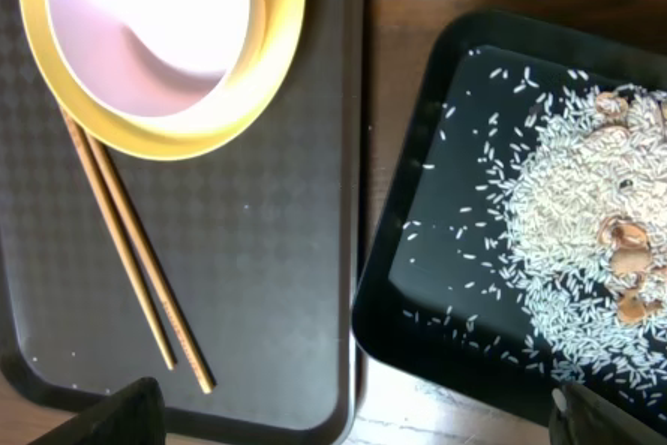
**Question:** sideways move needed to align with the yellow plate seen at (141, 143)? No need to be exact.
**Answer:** Left 134 mm

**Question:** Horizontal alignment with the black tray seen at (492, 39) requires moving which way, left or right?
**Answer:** Right

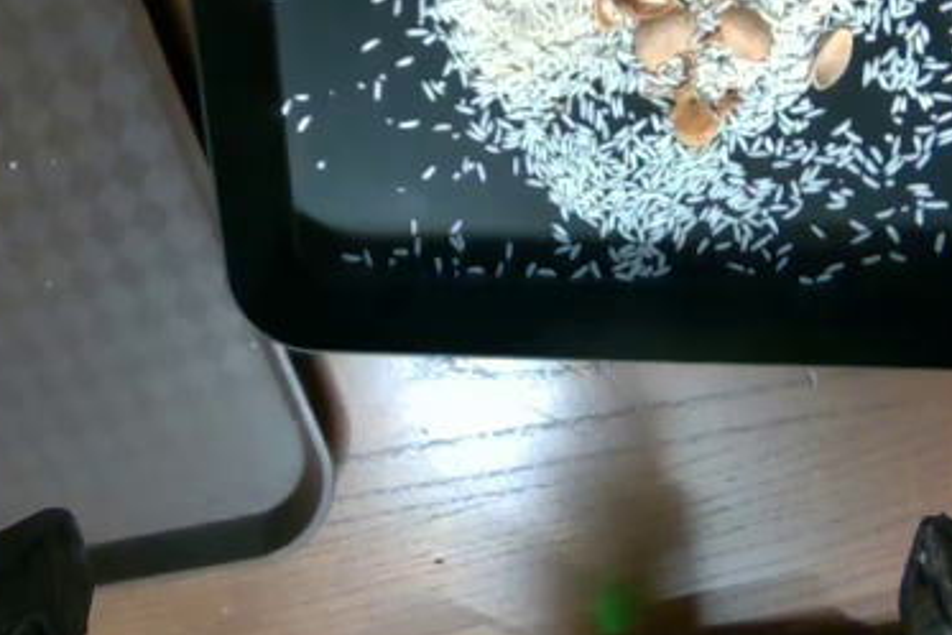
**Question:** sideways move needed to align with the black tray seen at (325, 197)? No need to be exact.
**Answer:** Left 55 mm

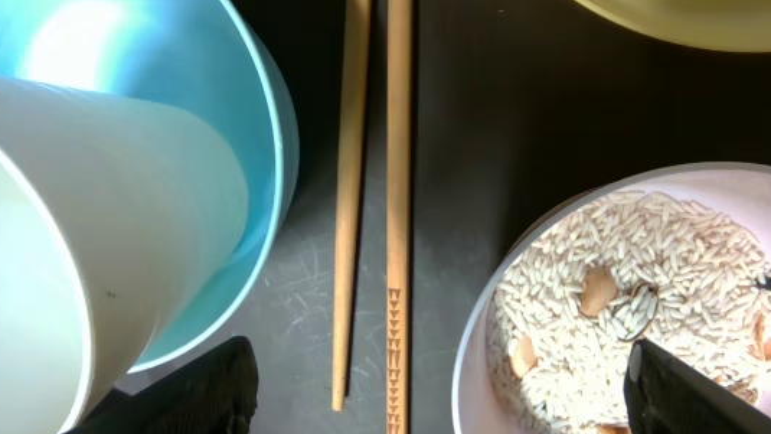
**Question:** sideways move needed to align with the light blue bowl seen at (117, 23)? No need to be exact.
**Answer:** Left 100 mm

